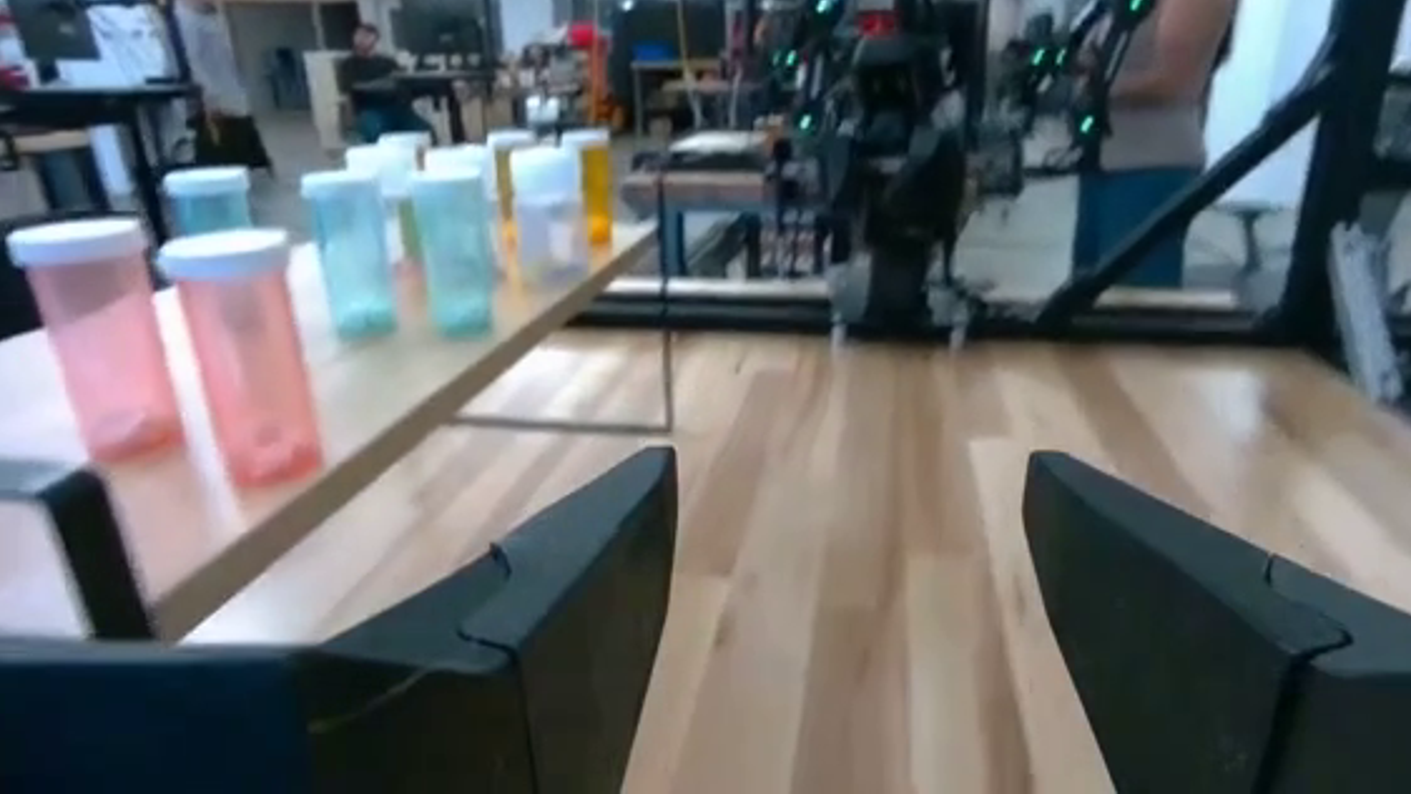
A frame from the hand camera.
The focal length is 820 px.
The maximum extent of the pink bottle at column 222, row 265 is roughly 2.6 inches.
